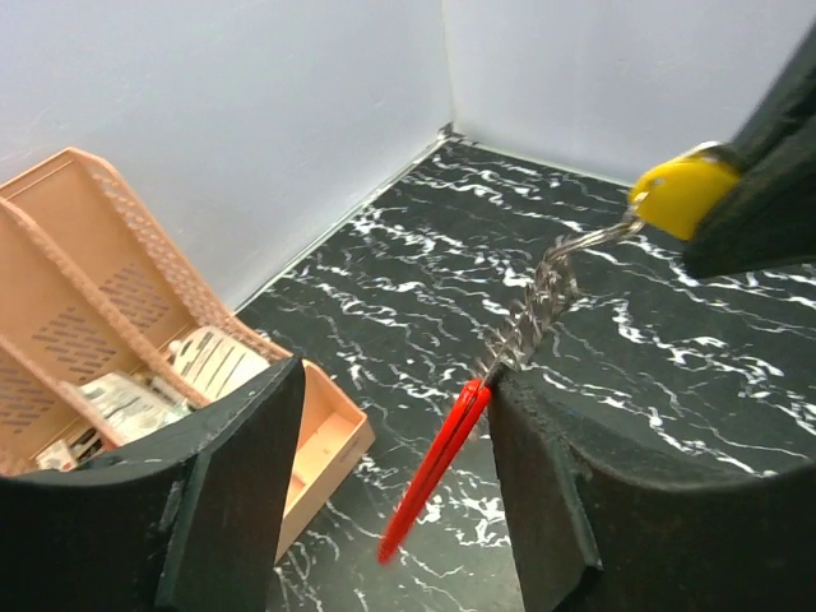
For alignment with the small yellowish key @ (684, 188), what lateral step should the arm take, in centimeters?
Right 7.4 centimeters
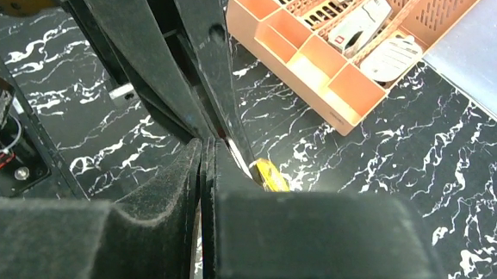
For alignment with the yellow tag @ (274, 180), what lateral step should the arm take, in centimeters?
Right 3.3 centimeters
